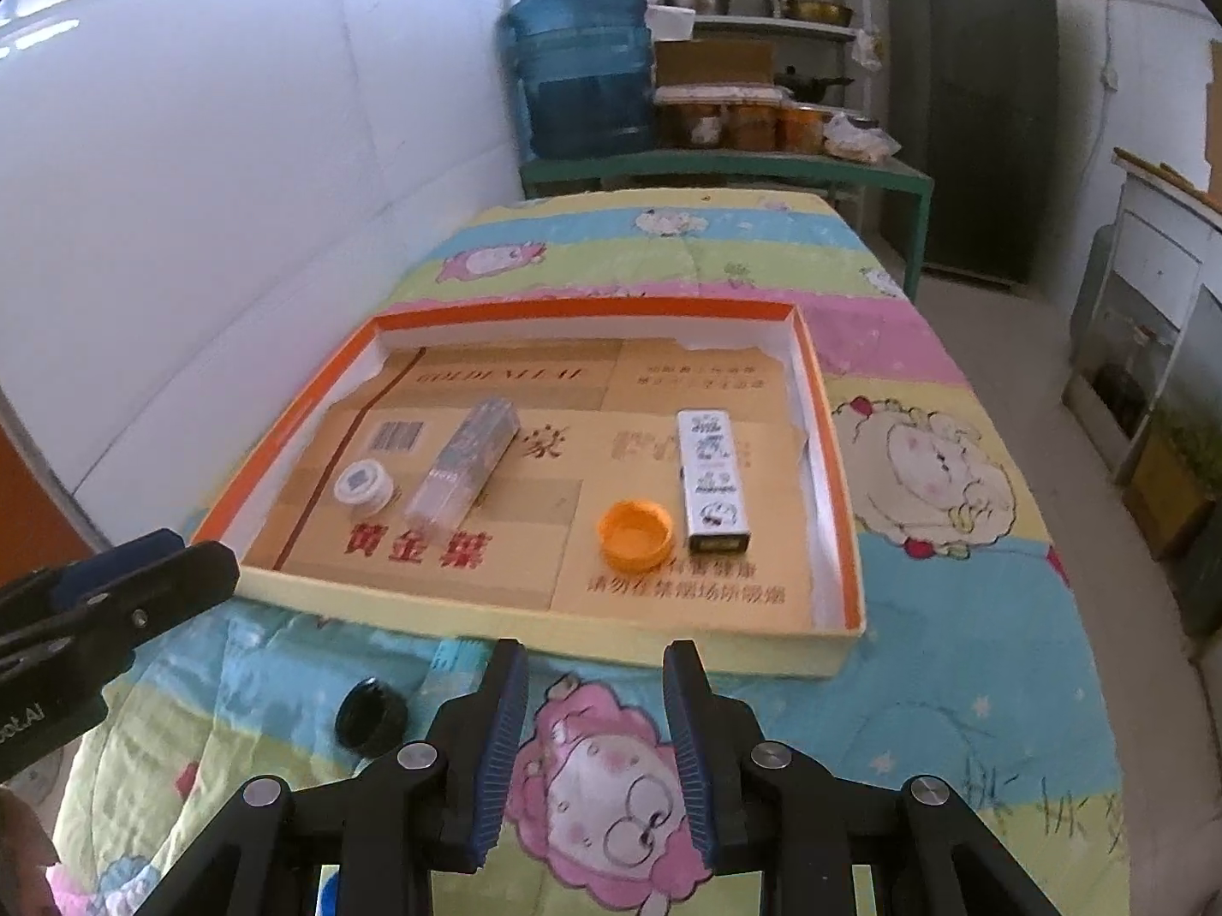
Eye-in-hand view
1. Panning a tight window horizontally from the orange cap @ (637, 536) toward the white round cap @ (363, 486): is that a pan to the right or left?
left
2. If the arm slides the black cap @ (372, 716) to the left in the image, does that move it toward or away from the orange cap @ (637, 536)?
away from
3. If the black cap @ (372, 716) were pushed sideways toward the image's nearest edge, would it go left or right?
left
